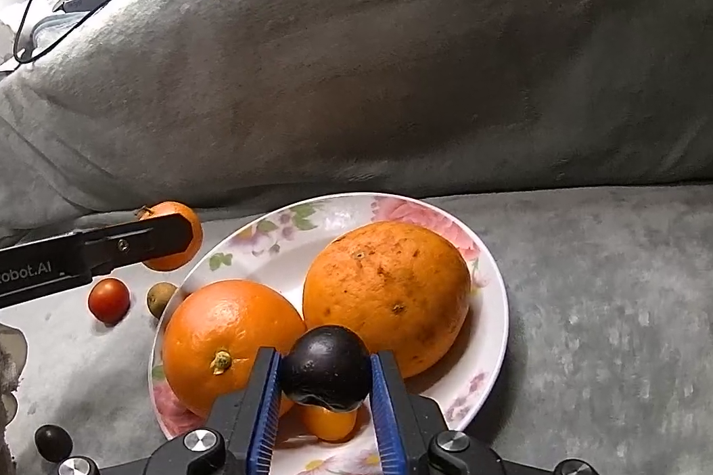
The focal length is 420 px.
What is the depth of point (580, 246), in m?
0.209
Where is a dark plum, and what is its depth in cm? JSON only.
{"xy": [327, 377], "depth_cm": 11.2}
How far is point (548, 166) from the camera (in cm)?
24.3
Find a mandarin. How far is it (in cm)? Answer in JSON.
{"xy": [172, 261], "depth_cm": 20.2}
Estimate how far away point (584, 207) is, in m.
0.229
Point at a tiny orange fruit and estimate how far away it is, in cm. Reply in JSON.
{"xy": [331, 423], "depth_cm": 16.2}
